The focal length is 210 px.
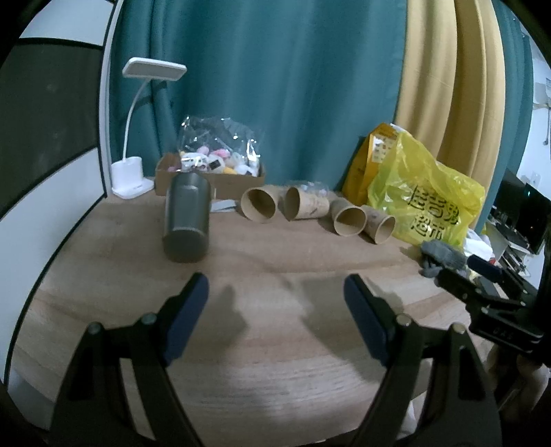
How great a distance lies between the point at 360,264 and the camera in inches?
14.25

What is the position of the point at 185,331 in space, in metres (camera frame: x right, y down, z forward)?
(-0.039, 0.048, 0.077)

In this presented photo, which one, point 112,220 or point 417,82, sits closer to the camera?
point 112,220

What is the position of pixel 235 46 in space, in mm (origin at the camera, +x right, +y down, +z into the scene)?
(-90, -420, 363)

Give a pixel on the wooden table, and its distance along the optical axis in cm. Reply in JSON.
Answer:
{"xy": [276, 268], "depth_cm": 32.3}

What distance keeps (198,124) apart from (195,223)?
0.991ft

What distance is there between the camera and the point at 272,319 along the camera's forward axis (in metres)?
0.24

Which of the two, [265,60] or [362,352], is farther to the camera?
[265,60]

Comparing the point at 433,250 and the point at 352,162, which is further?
the point at 352,162

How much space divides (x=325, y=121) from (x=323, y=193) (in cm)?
21.2

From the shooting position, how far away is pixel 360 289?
0.09 meters

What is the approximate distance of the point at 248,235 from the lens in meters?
0.39

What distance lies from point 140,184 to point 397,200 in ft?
2.12

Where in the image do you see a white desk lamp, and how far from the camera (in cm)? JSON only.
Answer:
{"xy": [133, 179], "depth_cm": 42.9}

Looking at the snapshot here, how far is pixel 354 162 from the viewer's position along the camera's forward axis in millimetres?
576

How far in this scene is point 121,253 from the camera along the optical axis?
0.27m

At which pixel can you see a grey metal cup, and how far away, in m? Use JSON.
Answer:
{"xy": [187, 220], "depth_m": 0.271}

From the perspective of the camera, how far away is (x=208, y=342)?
198mm

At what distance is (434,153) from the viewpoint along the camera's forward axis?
61.0cm

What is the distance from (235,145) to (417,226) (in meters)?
0.49
